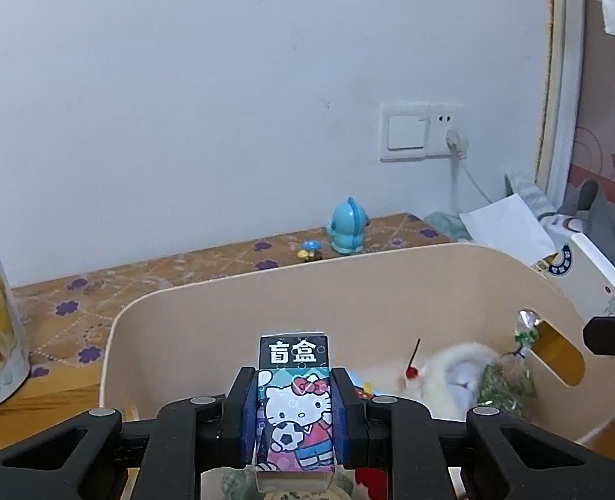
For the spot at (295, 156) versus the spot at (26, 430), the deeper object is the spot at (295, 156).
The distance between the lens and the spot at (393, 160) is 69.6 centimeters.
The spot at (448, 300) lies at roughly 37.1 centimeters from the camera.
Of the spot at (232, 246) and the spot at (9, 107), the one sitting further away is the spot at (232, 246).
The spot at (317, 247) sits 56.2 centimeters from the camera.
